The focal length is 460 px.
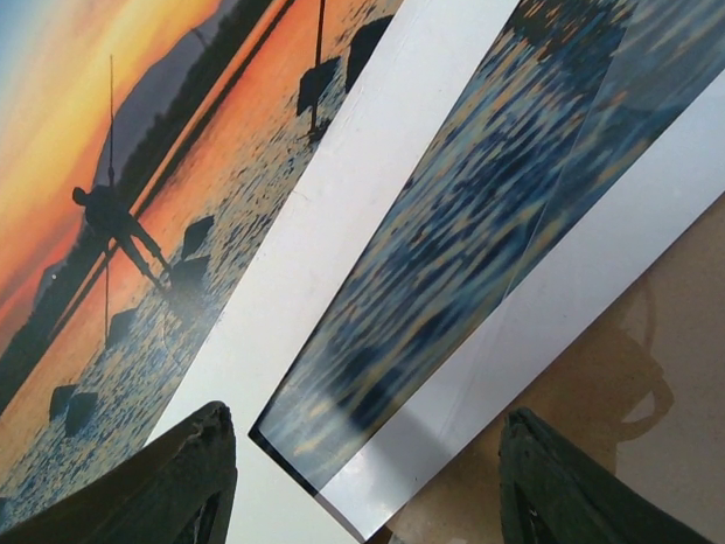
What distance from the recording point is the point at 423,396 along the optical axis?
113mm

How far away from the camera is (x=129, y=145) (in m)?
0.144

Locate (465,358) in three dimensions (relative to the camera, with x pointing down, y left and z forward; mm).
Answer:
(21, -25, 109)

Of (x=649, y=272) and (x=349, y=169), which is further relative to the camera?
(x=349, y=169)

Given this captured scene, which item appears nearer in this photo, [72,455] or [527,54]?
[527,54]

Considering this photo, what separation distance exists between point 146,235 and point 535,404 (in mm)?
121

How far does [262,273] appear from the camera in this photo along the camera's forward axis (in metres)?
0.128

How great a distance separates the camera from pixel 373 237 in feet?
0.384

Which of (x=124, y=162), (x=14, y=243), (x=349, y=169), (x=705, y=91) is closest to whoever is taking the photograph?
(x=705, y=91)

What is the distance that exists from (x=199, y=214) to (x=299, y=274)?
0.038 meters

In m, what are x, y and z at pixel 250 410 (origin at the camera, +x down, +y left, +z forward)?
(0.039, 0.032, 0.130)

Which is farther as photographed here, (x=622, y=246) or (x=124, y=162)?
(x=124, y=162)

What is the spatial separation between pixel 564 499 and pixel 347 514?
0.232ft

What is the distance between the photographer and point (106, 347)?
0.488ft

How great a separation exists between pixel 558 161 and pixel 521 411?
0.179ft

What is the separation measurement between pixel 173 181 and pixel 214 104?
0.086 ft

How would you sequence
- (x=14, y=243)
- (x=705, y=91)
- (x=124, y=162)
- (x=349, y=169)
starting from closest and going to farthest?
(x=705, y=91) → (x=349, y=169) → (x=124, y=162) → (x=14, y=243)

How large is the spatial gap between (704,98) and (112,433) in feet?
0.600

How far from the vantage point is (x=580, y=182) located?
0.099m

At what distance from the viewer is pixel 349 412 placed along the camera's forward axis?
0.391 ft

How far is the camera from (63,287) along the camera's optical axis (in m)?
0.154

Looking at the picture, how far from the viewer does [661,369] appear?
96 millimetres

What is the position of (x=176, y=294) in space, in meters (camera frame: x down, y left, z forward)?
(0.007, 0.056, 0.139)
